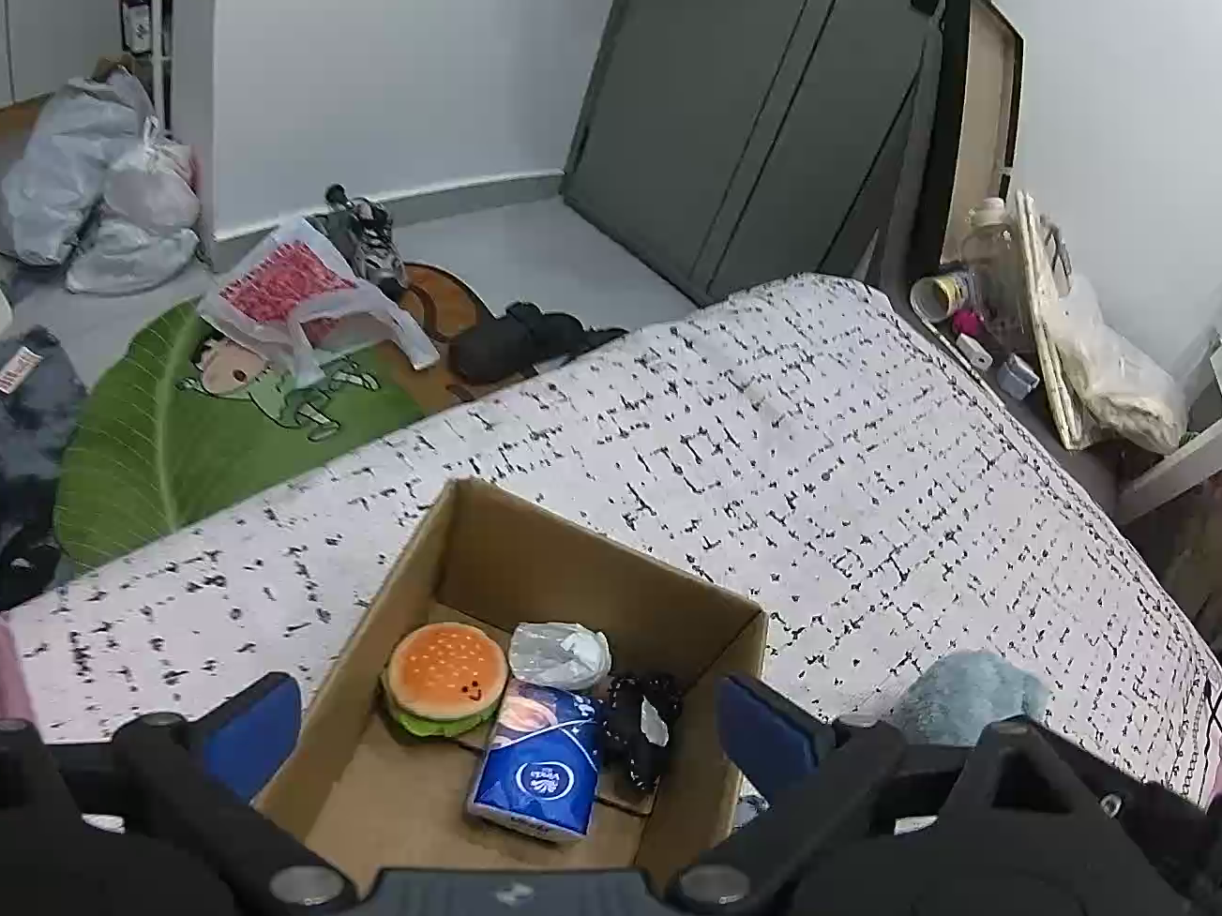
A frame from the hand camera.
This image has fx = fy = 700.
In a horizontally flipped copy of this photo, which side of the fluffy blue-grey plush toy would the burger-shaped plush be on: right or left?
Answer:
right
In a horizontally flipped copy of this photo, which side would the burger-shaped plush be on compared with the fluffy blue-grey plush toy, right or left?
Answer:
right
